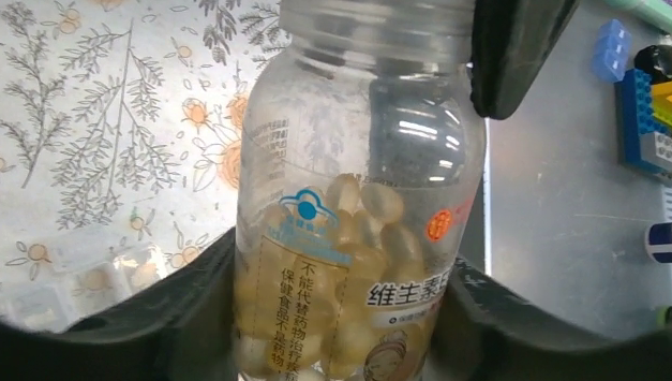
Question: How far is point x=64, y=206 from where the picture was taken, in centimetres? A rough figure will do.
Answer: About 29cm.

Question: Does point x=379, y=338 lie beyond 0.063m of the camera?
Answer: Yes.

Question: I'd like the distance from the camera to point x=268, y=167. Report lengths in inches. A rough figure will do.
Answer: About 3in.

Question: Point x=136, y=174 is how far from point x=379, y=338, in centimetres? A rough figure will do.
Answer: About 27cm.

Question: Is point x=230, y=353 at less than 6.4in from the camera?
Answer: Yes.

